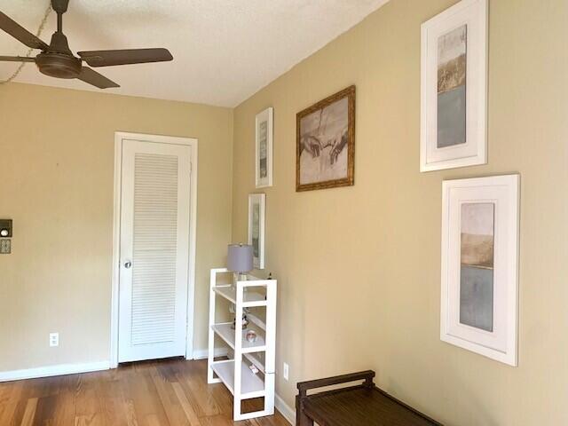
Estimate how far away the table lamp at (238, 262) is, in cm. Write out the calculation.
Edges: (240, 243), (240, 280)
Real size ≈ 28.2 cm
Apparent size = 280 - 243 = 37 px
Focal length ≈ 410 px
Distance from the camera = focal length × real size / apparent size = 410 × 28.2 / 37 = 312.5 cm
